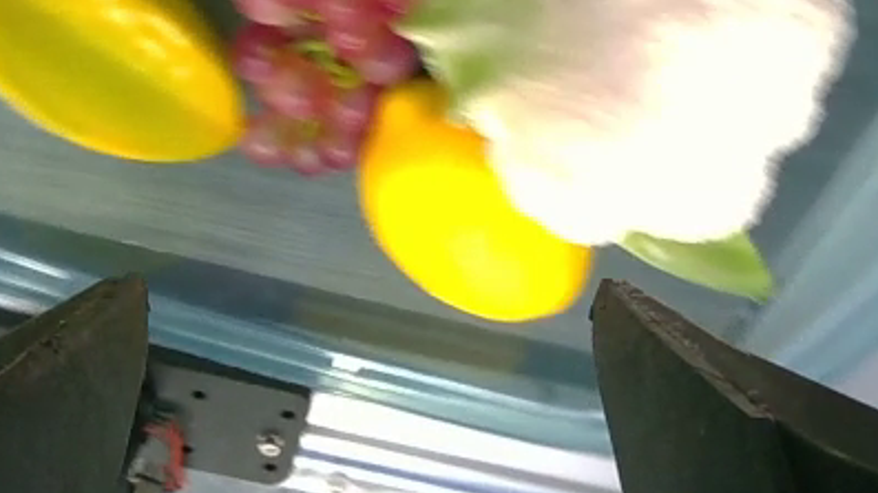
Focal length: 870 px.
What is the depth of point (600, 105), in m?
0.184
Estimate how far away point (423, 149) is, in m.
0.249
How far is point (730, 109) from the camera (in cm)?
18.6
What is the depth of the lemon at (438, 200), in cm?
26.6
